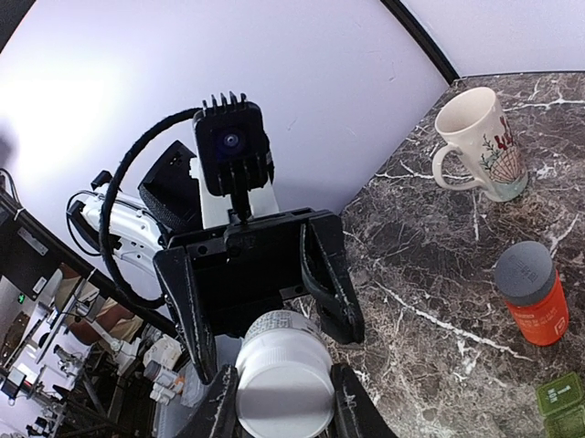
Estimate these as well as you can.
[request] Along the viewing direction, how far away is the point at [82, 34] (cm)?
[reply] 52.1 centimetres
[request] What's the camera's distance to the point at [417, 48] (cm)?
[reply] 69.0 centimetres
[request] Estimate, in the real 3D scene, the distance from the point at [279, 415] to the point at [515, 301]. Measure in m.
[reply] 0.208 metres
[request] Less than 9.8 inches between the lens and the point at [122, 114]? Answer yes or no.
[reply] no
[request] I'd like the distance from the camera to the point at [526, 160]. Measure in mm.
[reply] 360 millimetres
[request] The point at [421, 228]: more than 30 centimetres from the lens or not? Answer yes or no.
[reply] yes
